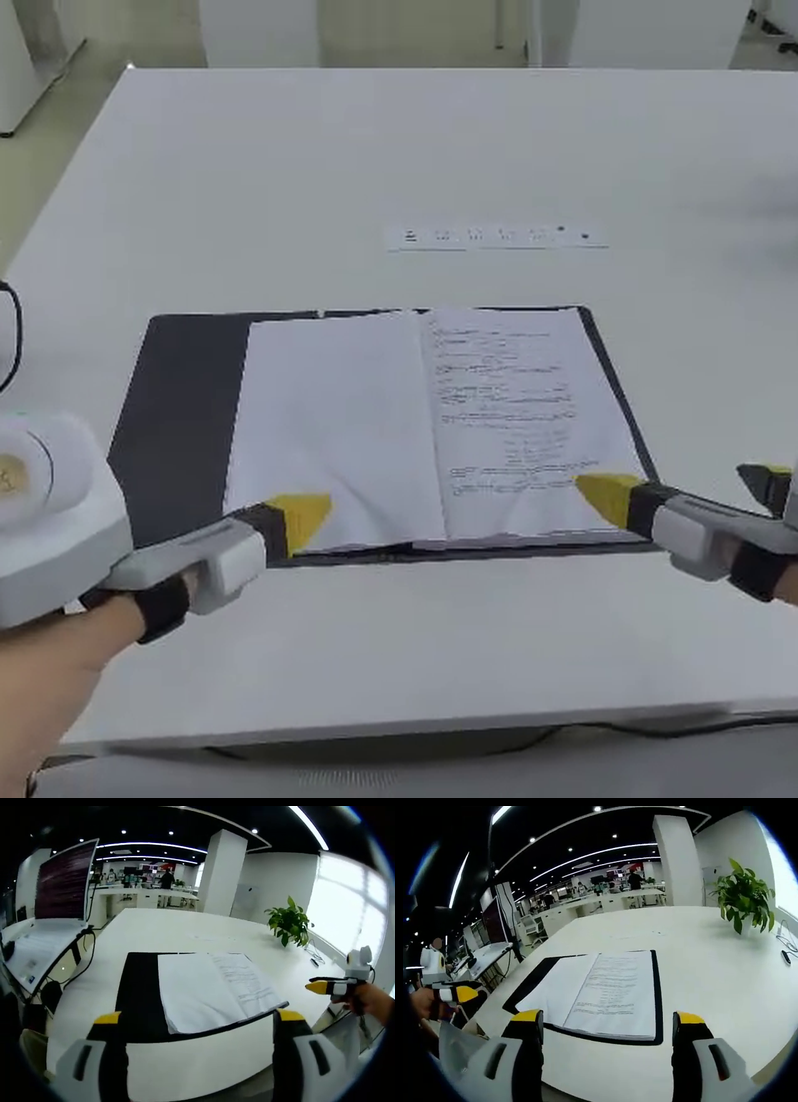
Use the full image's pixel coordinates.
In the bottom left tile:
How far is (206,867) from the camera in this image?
2.620m

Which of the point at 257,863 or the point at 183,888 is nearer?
the point at 257,863

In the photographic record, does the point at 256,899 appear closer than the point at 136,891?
No

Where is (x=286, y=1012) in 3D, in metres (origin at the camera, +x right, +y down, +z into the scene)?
(0.072, 0.049, 0.081)

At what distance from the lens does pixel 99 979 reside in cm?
27.9

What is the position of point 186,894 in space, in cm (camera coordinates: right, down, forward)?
(-27.9, -136.0, 274.5)

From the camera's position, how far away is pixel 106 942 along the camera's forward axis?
446mm

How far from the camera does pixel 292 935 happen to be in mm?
759

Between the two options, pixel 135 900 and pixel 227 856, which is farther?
pixel 135 900

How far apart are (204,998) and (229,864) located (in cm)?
306.8

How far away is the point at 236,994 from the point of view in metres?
0.335

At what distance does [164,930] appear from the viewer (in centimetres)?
64.4

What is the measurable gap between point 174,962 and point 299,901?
8.964ft

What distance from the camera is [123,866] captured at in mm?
4808

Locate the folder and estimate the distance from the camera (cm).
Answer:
(204, 987), 34.2 cm

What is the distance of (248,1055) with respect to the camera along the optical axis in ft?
0.623

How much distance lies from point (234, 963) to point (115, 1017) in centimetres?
44.0

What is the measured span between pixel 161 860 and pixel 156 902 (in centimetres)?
523.9
